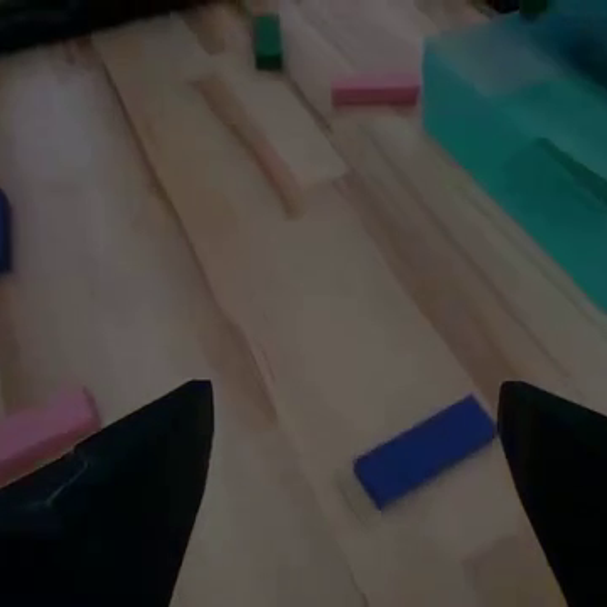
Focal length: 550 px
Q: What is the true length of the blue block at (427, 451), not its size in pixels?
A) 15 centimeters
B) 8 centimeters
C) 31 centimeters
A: B) 8 centimeters
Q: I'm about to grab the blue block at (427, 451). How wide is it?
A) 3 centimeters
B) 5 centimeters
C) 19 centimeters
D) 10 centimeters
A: A) 3 centimeters
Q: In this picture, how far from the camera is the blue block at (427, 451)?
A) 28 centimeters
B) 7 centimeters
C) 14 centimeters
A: A) 28 centimeters
